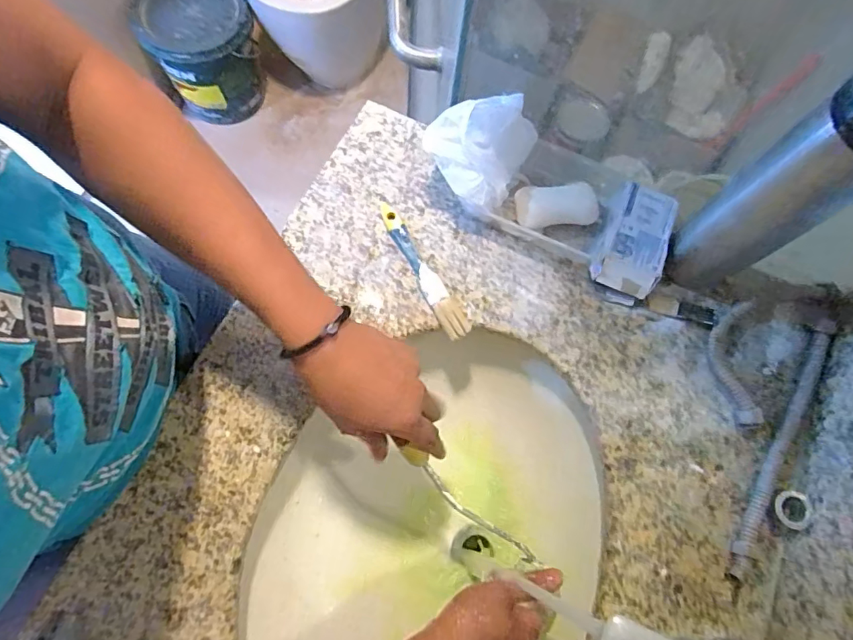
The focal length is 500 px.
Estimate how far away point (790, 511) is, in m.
0.454
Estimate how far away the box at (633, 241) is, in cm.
54.5
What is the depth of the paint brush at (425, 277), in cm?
53.8
